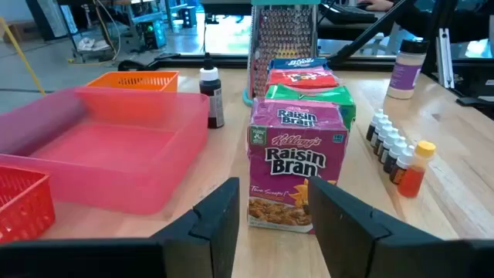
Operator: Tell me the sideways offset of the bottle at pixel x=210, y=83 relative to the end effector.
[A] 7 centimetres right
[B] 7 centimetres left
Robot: [B]
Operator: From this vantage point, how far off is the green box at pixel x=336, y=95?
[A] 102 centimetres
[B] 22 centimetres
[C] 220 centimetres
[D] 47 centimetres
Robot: [B]
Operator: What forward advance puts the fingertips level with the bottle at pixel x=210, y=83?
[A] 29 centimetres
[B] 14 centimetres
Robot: [A]
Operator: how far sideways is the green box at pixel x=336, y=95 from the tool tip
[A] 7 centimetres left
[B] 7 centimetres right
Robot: [B]
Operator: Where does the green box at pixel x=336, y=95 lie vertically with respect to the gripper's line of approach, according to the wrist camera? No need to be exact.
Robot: 2 centimetres up.
